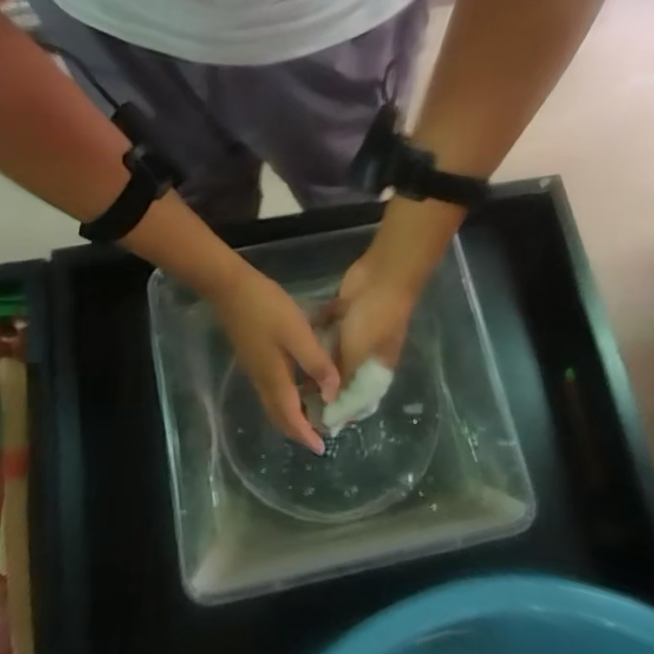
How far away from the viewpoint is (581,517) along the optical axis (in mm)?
576

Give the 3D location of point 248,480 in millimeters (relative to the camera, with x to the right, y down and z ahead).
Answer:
(-84, 164, 560)

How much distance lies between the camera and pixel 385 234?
420 mm

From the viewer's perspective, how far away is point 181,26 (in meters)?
0.39

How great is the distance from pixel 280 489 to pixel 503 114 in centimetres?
41.6

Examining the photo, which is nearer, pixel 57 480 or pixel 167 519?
pixel 57 480

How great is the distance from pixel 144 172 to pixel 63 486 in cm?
34.0

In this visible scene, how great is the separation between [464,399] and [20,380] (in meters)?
0.46

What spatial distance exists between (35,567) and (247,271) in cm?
34.8

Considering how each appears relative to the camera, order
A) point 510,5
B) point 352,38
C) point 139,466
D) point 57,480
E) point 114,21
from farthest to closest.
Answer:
point 139,466
point 57,480
point 352,38
point 114,21
point 510,5

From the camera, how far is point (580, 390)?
0.62 metres

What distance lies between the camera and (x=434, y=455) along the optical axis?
575mm

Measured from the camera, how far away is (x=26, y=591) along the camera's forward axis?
47.3cm

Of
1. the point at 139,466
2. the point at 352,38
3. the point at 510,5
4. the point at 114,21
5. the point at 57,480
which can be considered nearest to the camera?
the point at 510,5

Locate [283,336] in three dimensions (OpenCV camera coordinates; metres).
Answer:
(-0.036, 0.008, 0.423)

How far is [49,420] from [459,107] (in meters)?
0.48

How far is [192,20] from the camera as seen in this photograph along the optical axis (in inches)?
15.25

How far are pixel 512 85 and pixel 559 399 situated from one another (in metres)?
0.42

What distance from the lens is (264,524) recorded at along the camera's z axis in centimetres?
54.2

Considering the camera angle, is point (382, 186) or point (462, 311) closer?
point (382, 186)

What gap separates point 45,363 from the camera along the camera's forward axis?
0.54m

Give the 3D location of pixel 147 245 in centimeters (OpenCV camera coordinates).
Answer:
(-13.4, -6.2, 39.1)

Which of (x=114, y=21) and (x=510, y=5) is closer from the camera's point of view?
(x=510, y=5)
